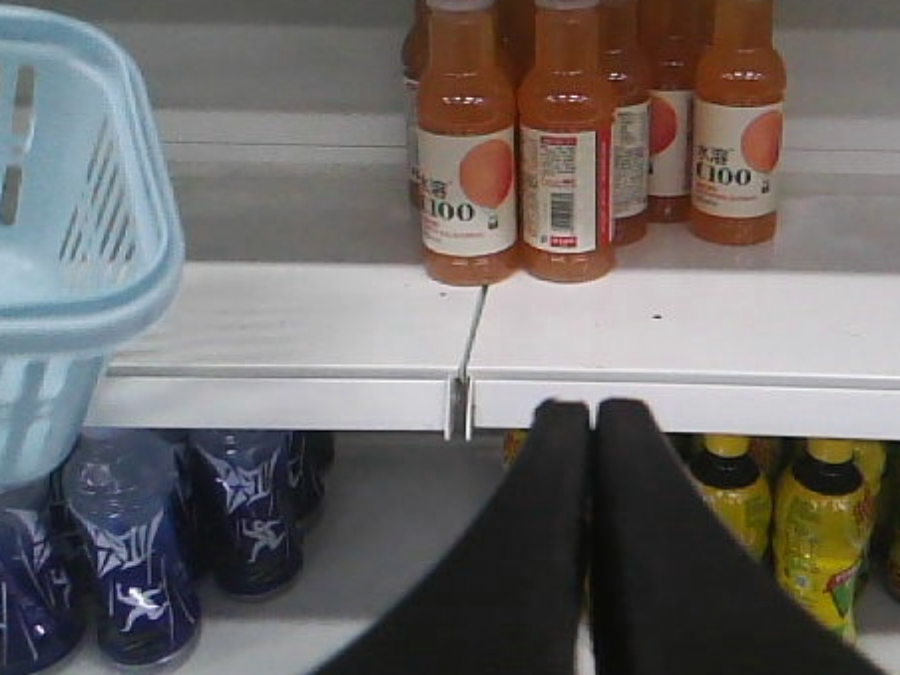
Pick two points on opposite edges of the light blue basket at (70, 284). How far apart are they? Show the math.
True size ≈ 19.8 cm
Edges: (70, 20), (70, 447)
Size in pixels = 447 − 20 = 427 px
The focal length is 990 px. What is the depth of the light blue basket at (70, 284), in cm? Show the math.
Depth = focal length × true size / size in pixels = 990 × 19.8 / 427 = 45.9 cm
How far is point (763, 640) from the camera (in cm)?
7.0
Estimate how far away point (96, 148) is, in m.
0.46
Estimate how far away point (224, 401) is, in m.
0.55
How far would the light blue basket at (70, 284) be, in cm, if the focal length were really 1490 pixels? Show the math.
Depth = focal length × true size / size in pixels = 1490 × 19.8 / 427 = 69.1 cm
